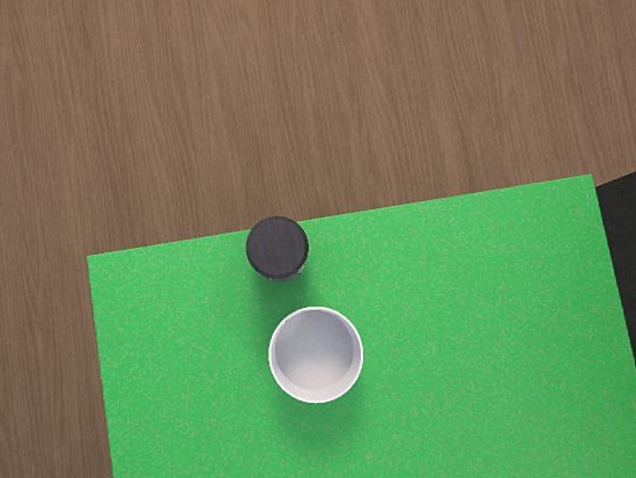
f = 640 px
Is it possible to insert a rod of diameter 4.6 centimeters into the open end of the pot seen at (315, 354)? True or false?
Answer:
True
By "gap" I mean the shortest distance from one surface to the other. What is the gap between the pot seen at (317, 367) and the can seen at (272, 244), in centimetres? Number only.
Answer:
3.6
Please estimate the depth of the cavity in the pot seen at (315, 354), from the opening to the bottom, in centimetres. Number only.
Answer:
7.0
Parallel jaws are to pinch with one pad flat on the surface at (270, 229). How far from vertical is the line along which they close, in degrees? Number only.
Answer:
0
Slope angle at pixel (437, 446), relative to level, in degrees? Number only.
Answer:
0
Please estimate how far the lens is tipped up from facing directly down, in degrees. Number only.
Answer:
6
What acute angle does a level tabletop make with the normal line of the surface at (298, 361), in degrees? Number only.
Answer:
90
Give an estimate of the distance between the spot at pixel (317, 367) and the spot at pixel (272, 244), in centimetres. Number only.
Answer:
18.8
